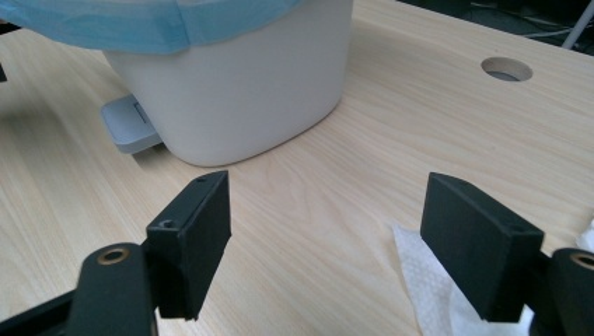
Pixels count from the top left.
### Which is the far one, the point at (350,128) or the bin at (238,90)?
the point at (350,128)

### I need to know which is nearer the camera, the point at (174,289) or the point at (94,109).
the point at (174,289)

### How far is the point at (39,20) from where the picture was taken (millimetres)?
approximately 150 mm

